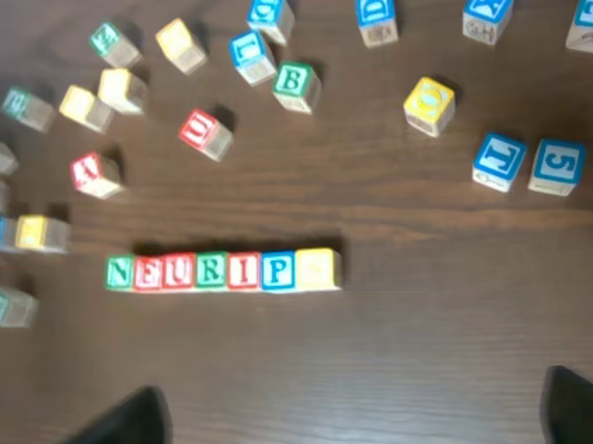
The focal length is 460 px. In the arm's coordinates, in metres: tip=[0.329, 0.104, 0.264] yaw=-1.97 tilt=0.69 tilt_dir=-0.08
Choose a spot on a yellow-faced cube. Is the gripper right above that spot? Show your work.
Yellow-faced cube: at (432, 98)
Where the gripper would land: (432, 371)
Gap right in the image: about 0.011 m
Gap up in the image: about 0.208 m
Image right, in the arm's axes = (cos(yaw), sin(yaw)) = (cos(-1.97), sin(-1.97)) = (-0.389, -0.921)
Image up, in the arm's axes = (-sin(yaw), cos(yaw)) = (0.921, -0.389)
Move = gap right * image right + gap up * image up = 0.011 * (-0.389, -0.921) + 0.208 * (0.921, -0.389) = (0.187, -0.091) m
Target = tip + move = (0.329, 0.104) + (0.187, -0.091) = (0.516, 0.013) m
Distance to move = sqrt(0.187^2 + (-0.091)^2) = 0.208 m
Lined up (within 0.02 m)? 0.208 >= 0.02, so no
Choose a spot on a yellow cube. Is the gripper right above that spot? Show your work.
Yellow cube: at (316, 259)
Where the gripper would land: (432, 371)
Gap right in the image: about -0.084 m
Gap up in the image: about 0.085 m
Image right, in the arm's axes = (cos(yaw), sin(yaw)) = (cos(-1.97), sin(-1.97)) = (-0.389, -0.921)
Image up, in the arm's axes = (-sin(yaw), cos(yaw)) = (0.921, -0.389)
Move = gap right * image right + gap up * image up = -0.084 * (-0.389, -0.921) + 0.085 * (0.921, -0.389) = (0.111, 0.044) m
Target = tip + move = (0.329, 0.104) + (0.111, 0.044) = (0.440, 0.148) m
Distance to move = sqrt(0.111^2 + 0.044^2) = 0.119 m
Lined up (within 0.02 m)? 0.119 >= 0.02, so no
